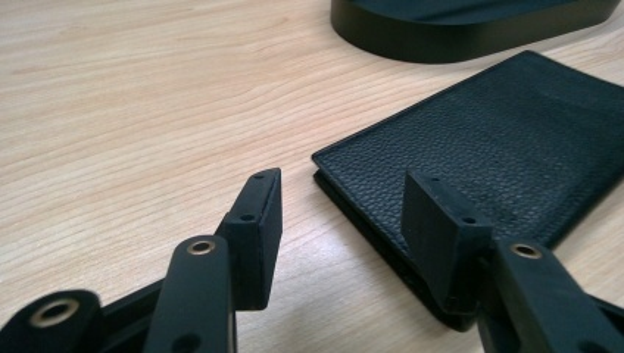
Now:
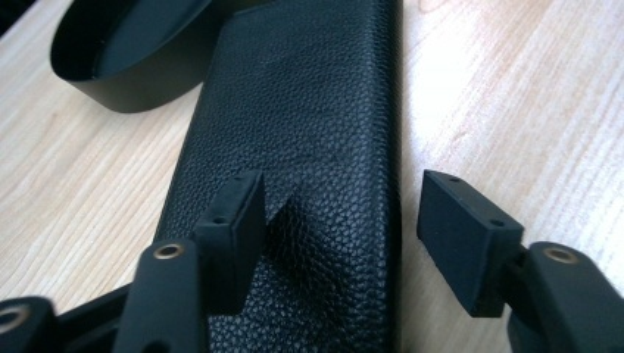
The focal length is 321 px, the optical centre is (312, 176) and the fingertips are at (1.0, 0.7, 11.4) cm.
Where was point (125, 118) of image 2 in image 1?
[360, 52]
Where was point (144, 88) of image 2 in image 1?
[401, 44]
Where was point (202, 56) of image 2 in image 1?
[455, 48]
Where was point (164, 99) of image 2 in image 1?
[403, 57]
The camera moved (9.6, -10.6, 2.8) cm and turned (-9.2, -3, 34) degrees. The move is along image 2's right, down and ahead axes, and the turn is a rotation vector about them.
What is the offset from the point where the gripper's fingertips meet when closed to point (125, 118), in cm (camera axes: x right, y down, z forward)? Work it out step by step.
Same point in image 1: (360, 52)
Lens distortion: small
Without the rotation = (360, 52) rotated by (9.2, 3, -34) degrees = (281, -21)
Shift in x = 281 - 125 = 156 px
Pixels from centre = 281 - 312 = -31 px
Depth = (focal length * move right - pixels from centre * move ahead) / shift = (321 * 9.6 - (-31) * 2.8) / 156 = (3081.6 - (-86.8)) / 156 = 3168.4 / 156 = 20.3 cm
Right of the camera = (x - centre x) * depth / focal length = (125 - 312) * 20.3 / 321 = -11.8 cm
Down from the camera = (y - centre y) * depth / focal length = (118 - 176) * 20.3 / 321 = -3.7 cm
Offset = (right, down, depth) - fingertips = (-11.8, -3.7, 20.3) - (1.0, 0.7, 11.4) = (-12.8, -4.4, 8.9) cm
Is that point where the fingertips would close? no
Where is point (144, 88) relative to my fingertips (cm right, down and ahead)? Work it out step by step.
Same point in image 1: (401, 44)
Lens distortion: small
Without the rotation = (401, 44) rotated by (9.2, 3, -34) degrees = (313, -56)
Shift in x = 313 - 144 = 169 px
Pixels from centre = 313 - 312 = 1 px
Depth = (focal length * move right - pixels from centre * move ahead) / shift = (321 * 9.6 - 1 * 2.8) / 169 = (3081.6 - 2.8) / 169 = 3078.8 / 169 = 18.2 cm
Right of the camera = (x - centre x) * depth / focal length = (144 - 312) * 18.2 / 321 = -9.5 cm
Down from the camera = (y - centre y) * depth / focal length = (88 - 176) * 18.2 / 321 = -5.0 cm
Offset = (right, down, depth) - fingertips = (-9.5, -5.0, 18.2) - (1.0, 0.7, 11.4) = (-10.5, -5.7, 6.8) cm
Is that point where the fingertips would close? no
